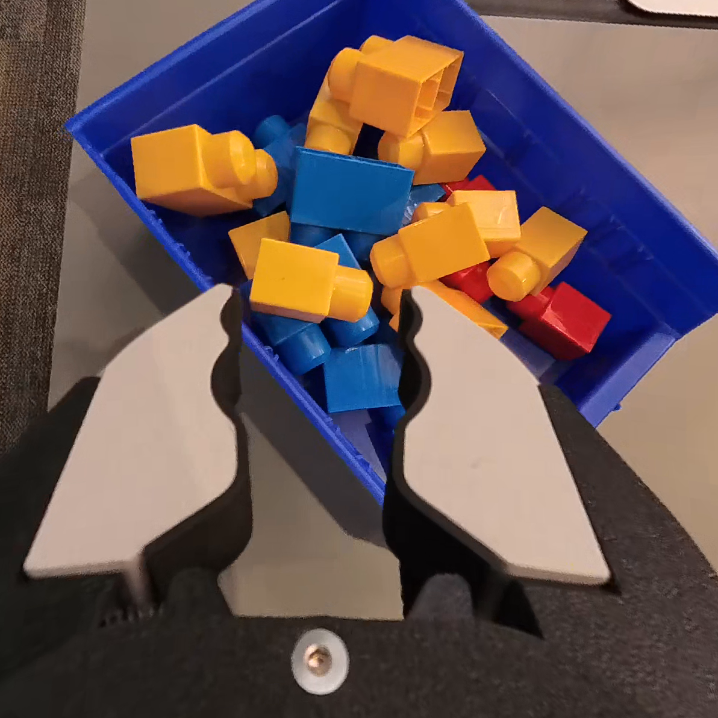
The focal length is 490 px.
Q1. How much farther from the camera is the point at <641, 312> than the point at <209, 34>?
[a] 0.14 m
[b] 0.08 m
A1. b

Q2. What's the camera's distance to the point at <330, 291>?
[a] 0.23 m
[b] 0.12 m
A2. a

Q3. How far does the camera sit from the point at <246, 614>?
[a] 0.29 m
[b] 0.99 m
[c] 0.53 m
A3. a

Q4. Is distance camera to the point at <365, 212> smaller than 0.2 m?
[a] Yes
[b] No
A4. b

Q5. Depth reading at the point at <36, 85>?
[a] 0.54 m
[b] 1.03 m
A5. b

